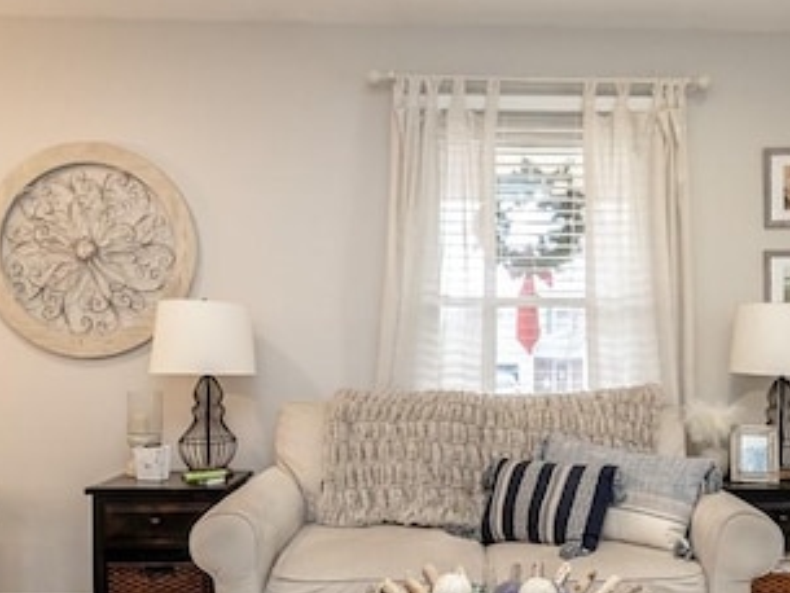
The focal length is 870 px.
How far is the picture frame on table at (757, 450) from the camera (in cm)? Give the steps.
Edges: (754, 423), (754, 483)
Physical size ~ 24.2 cm
Size in pixels = 483 - 423 = 60 px
Distance = focal length * physical size / size in pixels = 870 * 24.2 / 60 = 350.9 cm
